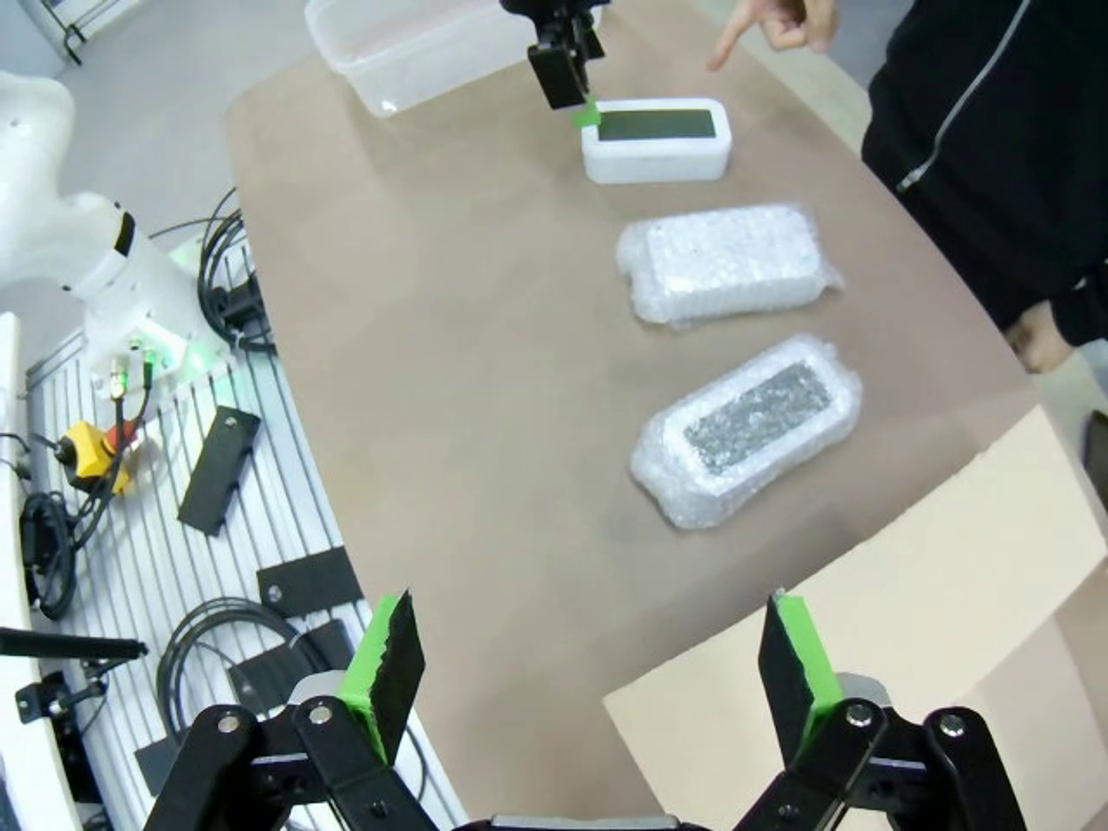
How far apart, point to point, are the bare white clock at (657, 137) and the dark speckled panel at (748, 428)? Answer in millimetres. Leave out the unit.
284

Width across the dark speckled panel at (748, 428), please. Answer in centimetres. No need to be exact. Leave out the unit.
4

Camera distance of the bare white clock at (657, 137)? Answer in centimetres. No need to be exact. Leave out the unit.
52

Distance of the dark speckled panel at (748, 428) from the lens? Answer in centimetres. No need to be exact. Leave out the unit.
42

